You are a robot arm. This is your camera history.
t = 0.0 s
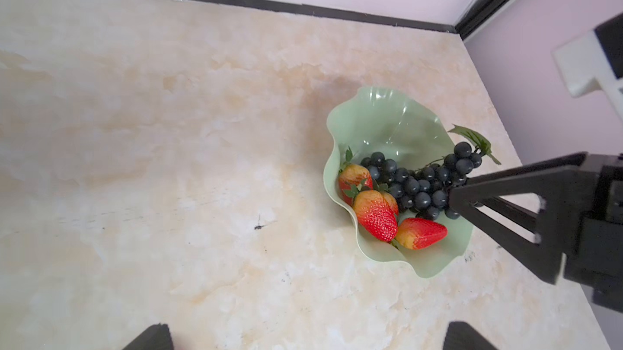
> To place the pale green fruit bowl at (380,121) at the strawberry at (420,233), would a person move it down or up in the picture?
down
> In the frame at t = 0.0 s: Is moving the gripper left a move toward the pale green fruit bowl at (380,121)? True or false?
false
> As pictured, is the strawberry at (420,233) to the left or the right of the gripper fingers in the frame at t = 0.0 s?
right
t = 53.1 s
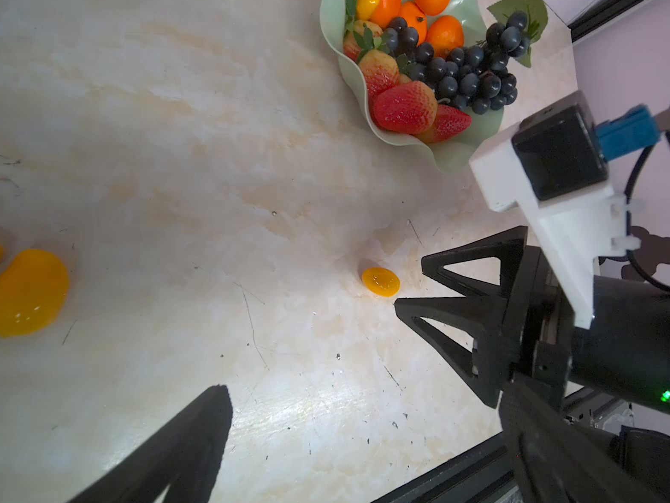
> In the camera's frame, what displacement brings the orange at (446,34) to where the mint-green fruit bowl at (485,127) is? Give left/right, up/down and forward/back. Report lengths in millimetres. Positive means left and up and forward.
[-41, -95, -5]
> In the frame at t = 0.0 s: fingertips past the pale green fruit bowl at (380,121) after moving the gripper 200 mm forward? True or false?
false
